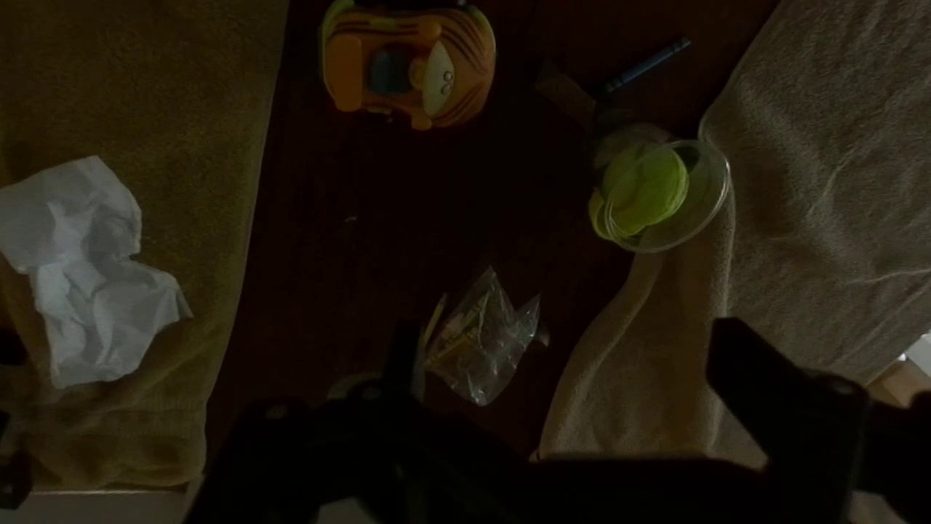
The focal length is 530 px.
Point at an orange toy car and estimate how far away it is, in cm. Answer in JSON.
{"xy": [466, 87], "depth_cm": 36.6}
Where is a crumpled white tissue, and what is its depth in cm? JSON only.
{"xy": [94, 268], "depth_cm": 41.6}
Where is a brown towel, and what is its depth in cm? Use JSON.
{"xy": [182, 110], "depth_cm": 38.0}
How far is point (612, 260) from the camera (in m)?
0.577
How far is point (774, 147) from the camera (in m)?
0.503
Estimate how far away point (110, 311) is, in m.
0.427
